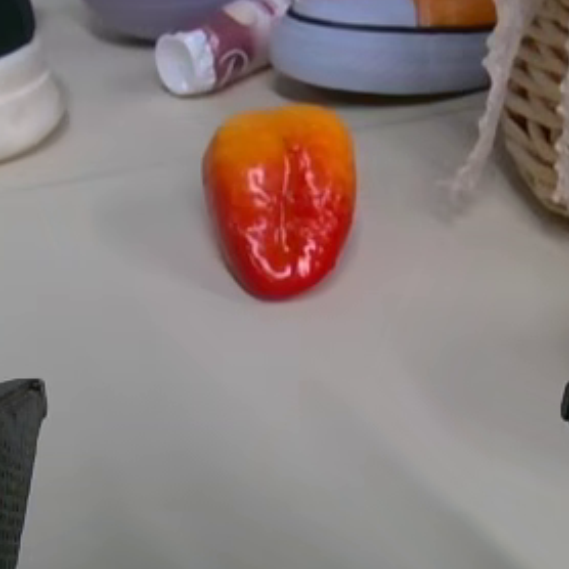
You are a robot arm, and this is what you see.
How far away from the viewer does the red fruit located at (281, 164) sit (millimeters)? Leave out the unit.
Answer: 258
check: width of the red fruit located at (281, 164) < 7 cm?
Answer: yes
